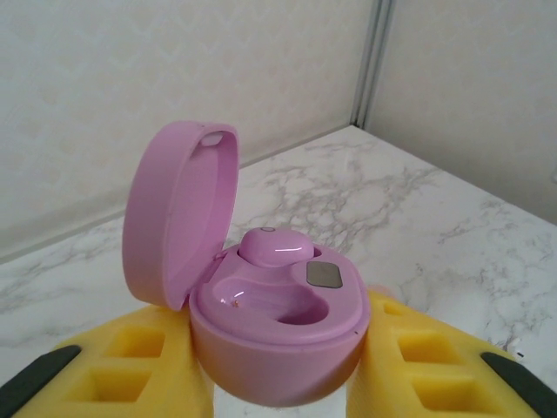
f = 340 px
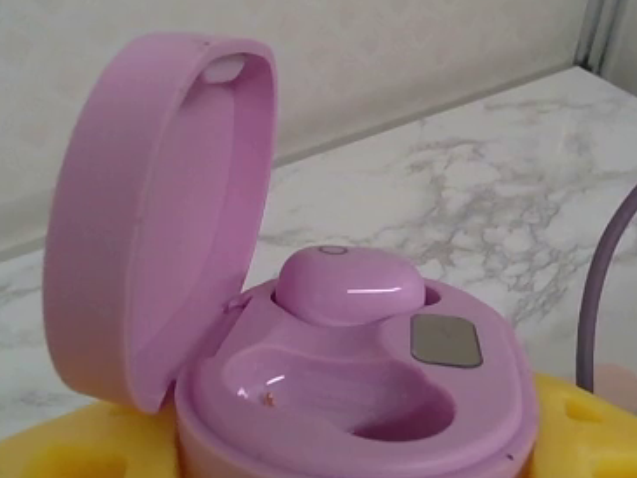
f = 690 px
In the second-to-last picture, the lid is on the left.
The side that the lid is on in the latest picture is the left.
